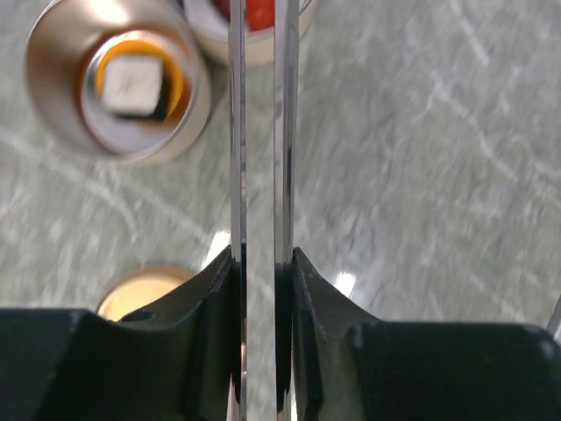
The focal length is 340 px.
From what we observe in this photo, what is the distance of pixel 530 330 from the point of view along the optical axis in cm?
3.4

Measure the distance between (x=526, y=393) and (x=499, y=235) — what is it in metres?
0.33

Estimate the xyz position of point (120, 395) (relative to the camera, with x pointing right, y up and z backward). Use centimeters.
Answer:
(-2.1, -2.4, -4.5)

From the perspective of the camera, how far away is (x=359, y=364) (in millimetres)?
36

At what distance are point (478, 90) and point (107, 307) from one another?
368 millimetres

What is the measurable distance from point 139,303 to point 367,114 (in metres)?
0.26

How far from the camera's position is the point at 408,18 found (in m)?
0.29

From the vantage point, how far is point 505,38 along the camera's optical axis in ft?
0.95

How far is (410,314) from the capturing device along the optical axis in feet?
1.02

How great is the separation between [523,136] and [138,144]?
33.1cm

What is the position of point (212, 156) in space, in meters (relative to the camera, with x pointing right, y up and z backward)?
(-0.057, 0.048, -0.294)

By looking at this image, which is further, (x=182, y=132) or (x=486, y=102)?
(x=486, y=102)

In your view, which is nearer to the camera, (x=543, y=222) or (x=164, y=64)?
(x=164, y=64)

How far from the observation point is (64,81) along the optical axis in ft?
0.84

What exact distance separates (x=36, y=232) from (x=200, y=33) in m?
0.22

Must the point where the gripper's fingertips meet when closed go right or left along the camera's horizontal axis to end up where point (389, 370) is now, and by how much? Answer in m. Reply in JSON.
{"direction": "right", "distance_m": 0.016}

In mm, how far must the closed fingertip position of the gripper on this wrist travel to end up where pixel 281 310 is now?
43

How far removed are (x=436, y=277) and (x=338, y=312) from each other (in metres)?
0.26

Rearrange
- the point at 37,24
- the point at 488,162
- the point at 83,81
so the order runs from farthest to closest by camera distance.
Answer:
the point at 488,162, the point at 83,81, the point at 37,24

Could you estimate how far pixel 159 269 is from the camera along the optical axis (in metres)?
0.30

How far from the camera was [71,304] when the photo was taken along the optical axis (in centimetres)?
30.3

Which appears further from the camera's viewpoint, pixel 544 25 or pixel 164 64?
pixel 544 25

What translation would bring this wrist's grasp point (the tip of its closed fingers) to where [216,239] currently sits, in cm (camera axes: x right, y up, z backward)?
(-4.9, -0.6, -15.1)

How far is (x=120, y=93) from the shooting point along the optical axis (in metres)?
0.24

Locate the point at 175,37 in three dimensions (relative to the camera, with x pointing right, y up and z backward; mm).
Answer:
(-76, 128, -248)

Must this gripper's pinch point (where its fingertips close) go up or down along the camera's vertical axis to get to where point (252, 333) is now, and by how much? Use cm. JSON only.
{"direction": "down", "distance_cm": 9.1}

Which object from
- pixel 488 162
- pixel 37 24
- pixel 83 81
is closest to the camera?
pixel 37 24
